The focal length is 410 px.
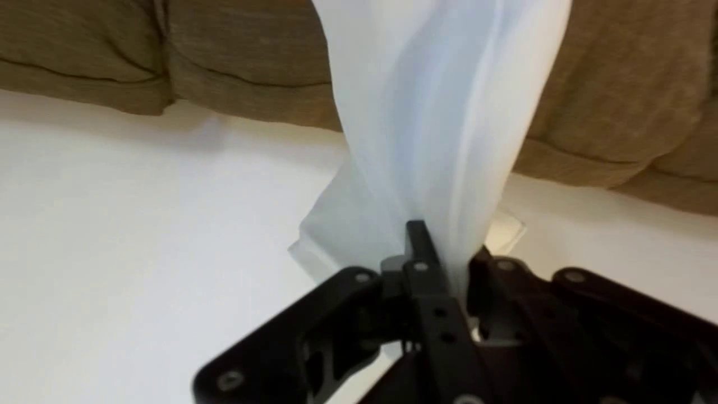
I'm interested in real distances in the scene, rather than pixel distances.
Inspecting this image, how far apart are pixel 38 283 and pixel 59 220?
8.1cm

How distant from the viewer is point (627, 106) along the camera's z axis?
37.2 centimetres

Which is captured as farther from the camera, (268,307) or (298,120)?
(268,307)

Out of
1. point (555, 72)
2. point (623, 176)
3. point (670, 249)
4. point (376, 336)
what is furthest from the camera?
point (670, 249)

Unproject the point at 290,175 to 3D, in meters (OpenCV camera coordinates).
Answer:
(-0.100, -0.039, 0.577)

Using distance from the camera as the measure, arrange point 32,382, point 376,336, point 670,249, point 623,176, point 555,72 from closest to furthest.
point 376,336, point 555,72, point 623,176, point 32,382, point 670,249

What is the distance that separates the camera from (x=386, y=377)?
86mm

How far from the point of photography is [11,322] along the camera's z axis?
505 mm

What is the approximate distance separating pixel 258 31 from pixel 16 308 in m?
0.459

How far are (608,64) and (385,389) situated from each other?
37.3 cm

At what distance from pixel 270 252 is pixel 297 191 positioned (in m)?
0.092

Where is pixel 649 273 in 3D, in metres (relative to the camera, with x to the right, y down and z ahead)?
(0.430, 0.105, 0.615)

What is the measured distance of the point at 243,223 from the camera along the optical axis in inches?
21.94

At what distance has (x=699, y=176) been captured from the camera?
1.511 feet

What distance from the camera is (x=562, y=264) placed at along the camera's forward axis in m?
0.606

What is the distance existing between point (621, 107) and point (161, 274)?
1.804 feet

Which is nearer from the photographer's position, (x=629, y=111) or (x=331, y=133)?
(x=629, y=111)

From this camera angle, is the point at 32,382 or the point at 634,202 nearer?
the point at 32,382

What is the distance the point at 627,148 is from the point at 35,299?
27.42 inches

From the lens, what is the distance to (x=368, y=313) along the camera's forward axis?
11.8cm

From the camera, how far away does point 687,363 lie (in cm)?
9.3

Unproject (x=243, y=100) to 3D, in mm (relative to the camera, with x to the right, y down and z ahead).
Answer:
(-123, -107, 425)

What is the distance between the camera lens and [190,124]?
57.3 cm
